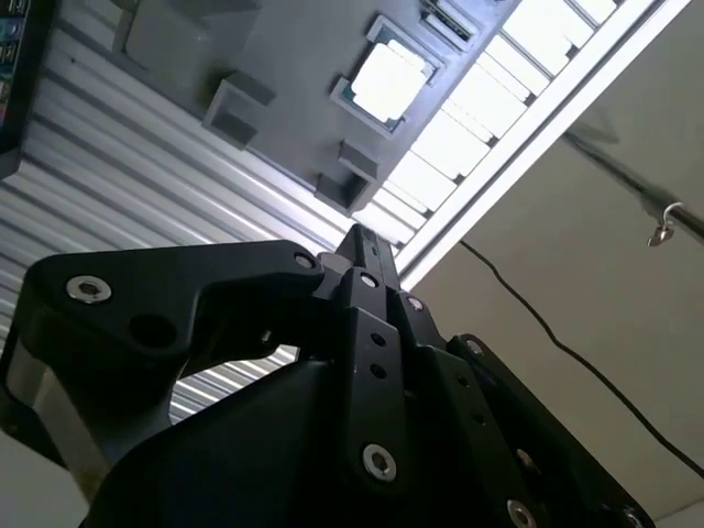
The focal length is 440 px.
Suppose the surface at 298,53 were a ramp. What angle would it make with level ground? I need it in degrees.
1 deg
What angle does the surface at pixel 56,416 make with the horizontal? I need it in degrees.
42 deg
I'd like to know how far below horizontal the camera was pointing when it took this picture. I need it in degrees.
57 deg
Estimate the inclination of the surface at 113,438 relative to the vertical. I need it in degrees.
11 deg
